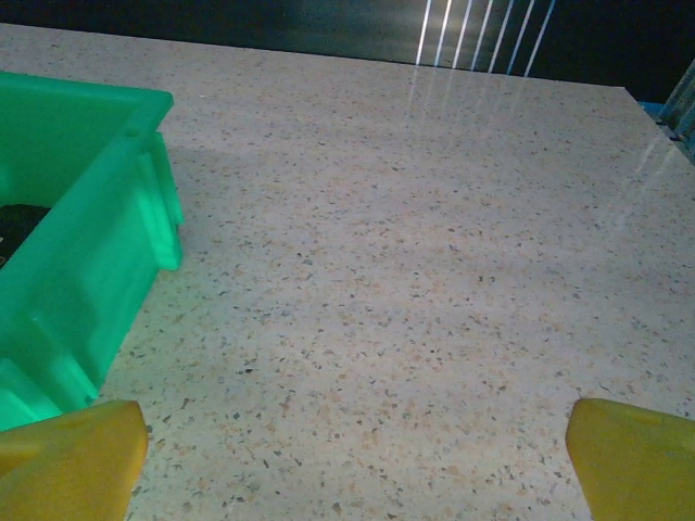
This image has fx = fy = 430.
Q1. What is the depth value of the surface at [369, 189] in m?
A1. 0.279 m

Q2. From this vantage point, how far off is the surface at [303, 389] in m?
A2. 0.180 m

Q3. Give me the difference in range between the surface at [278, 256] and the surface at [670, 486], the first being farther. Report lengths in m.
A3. 0.166 m

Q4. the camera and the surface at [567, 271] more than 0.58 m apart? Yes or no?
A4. No

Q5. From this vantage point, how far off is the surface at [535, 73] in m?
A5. 0.432 m

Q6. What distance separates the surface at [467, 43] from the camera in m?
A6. 0.416 m

